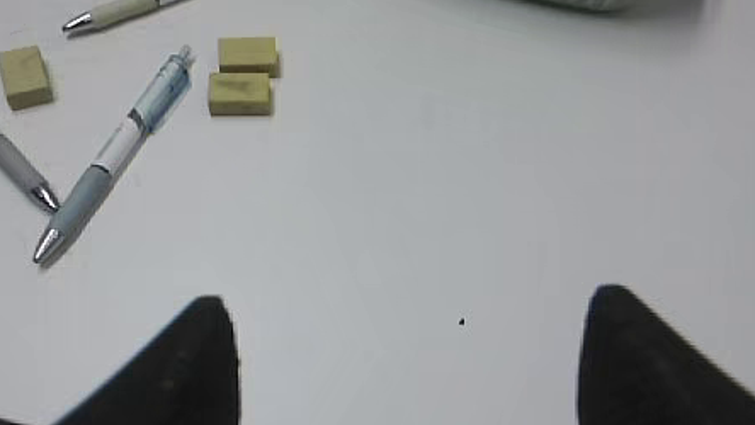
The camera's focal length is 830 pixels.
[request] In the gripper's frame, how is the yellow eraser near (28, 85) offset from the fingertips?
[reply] left by 18.8 cm, down by 5.7 cm, forward by 31.0 cm
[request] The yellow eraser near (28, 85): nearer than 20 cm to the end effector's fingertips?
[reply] no
